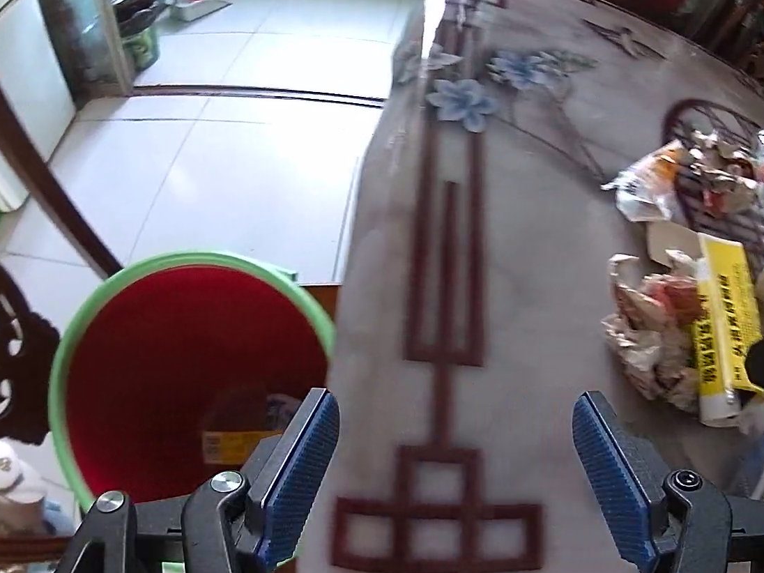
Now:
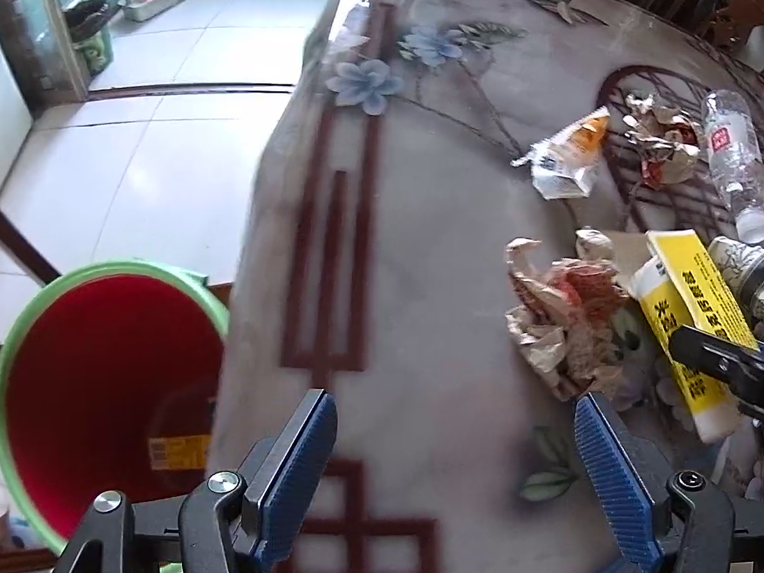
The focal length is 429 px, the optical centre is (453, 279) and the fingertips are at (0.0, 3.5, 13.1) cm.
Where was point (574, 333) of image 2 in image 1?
[664, 338]
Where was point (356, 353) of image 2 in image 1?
[475, 350]
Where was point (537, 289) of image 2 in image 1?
[638, 299]
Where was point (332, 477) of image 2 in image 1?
[452, 464]
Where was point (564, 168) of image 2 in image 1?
[646, 194]
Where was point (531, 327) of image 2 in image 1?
[628, 331]
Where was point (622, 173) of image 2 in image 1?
[687, 201]
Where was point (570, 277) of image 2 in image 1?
[666, 290]
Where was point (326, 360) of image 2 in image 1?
[448, 355]
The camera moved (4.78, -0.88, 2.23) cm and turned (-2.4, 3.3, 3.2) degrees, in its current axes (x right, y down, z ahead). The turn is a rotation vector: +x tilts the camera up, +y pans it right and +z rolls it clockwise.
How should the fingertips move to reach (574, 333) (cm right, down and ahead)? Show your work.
In image 1: (664, 338)
Lens distortion: too large to triangulate
Estimated depth ≈ 19.6 cm
Right of the camera ≈ 5.7 cm
Down from the camera ≈ 2.5 cm
From the fingertips = (right, down, depth) - fingertips = (5.7, 2.5, 19.6) - (0.0, 3.5, 13.1) = (5.7, -1.0, 6.5) cm
Is that point where the fingertips would close? no
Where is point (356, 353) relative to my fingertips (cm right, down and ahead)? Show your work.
In image 1: (475, 350)
Lens distortion: small
Corrected for the turn = (475, 350) rotated by (2.4, -3.3, -3.2) degrees = (454, 331)
Shift in x = 454 - 356 = 98 px
Pixels from centre = 454 - 453 = 1 px
Depth = (focal length * move right - pixels from centre * move ahead) / shift = (429 * 4.78 - 1 * 2.23) / 98 = (2050.62 - 2.23) / 98 = 2048.39 / 98 = 20.9 cm
Right of the camera = (x - centre x) * depth / focal length = (356 - 453) * 20.9 / 429 = -4.7 cm
Down from the camera = (y - centre y) * depth / focal length = (353 - 279) * 20.9 / 429 = 3.6 cm
From the fingertips = (right, down, depth) - fingertips = (-4.7, 3.6, 20.9) - (0.0, 3.5, 13.1) = (-4.7, 0.1, 7.8) cm
Is that point where the fingertips would close? no
